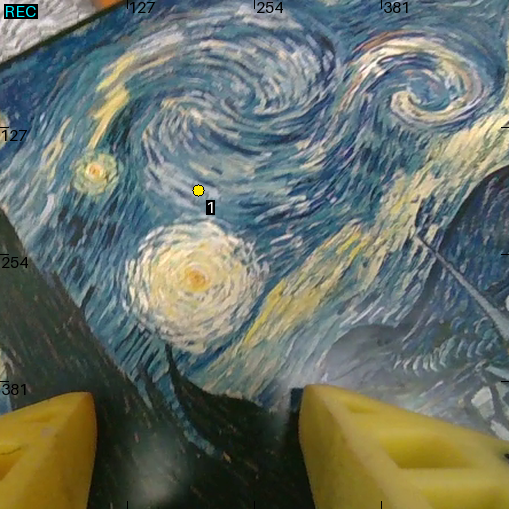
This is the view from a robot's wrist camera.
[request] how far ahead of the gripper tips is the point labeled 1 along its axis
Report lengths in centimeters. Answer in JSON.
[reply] {"result_cm": 4.9}
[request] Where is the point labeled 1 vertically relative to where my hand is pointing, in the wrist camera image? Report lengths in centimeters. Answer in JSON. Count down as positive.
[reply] {"down_cm": -3.2}
